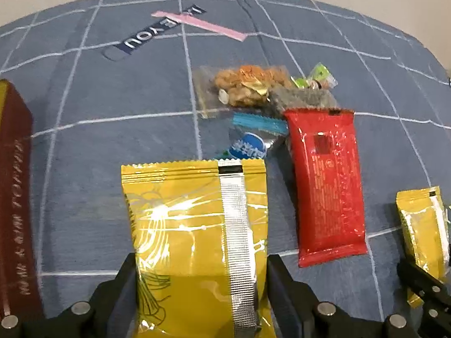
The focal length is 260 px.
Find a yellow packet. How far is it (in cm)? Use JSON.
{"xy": [200, 260], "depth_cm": 10.0}
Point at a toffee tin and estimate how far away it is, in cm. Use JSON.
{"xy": [12, 194], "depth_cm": 14.4}
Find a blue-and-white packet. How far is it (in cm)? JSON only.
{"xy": [252, 146], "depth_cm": 17.0}
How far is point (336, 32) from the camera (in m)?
0.305
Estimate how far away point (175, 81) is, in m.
0.226
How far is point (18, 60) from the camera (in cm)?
24.3
